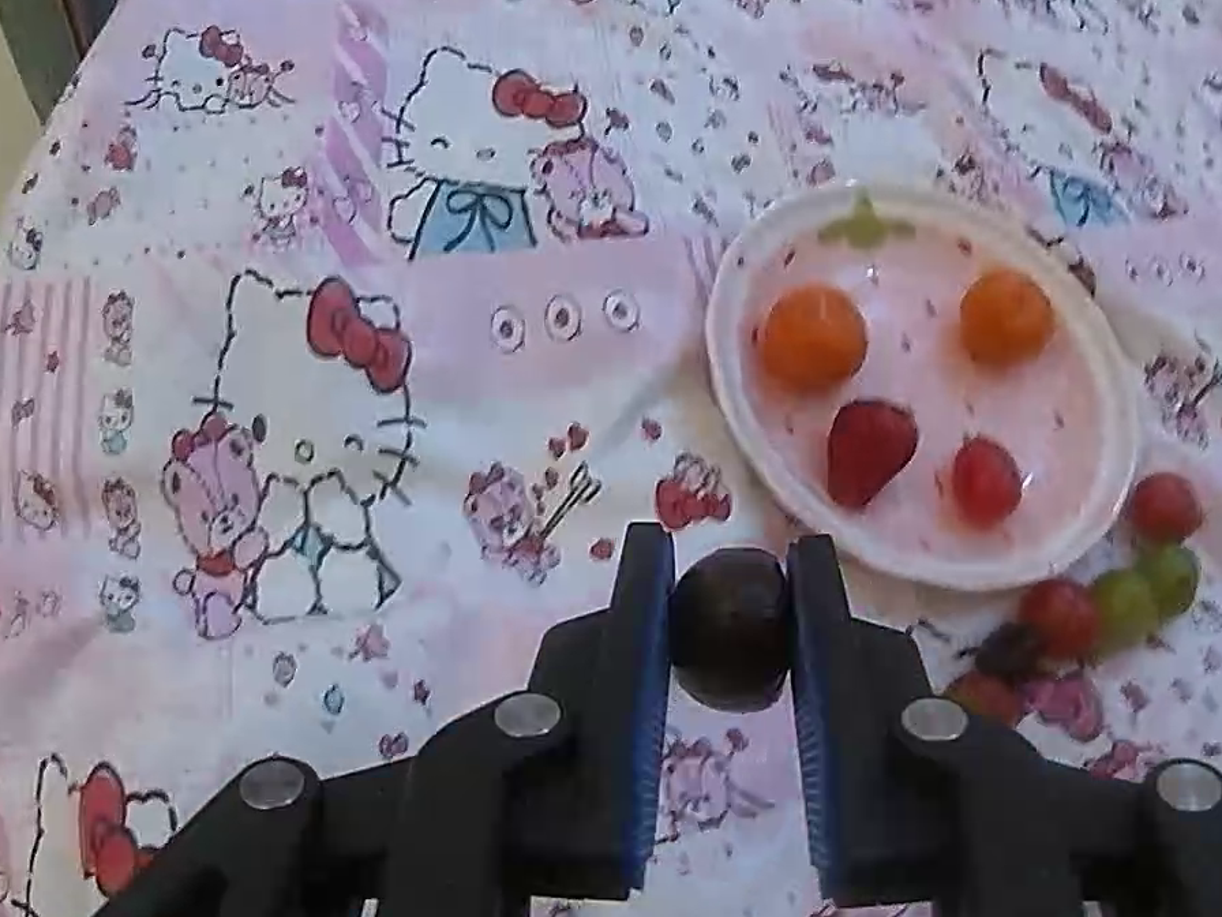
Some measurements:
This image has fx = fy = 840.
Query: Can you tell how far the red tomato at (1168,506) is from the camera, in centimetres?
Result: Somewhere near 32.3 centimetres.
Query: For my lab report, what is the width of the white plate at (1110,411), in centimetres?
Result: I'd estimate 19.8 centimetres.
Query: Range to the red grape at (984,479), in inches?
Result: 12.6 inches or so.
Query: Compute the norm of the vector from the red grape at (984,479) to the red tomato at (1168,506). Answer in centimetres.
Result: approx 9.1 centimetres
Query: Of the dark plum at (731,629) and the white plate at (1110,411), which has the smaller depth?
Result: It's the dark plum.
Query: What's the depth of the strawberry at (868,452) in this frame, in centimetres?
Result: The depth is 31.3 centimetres.
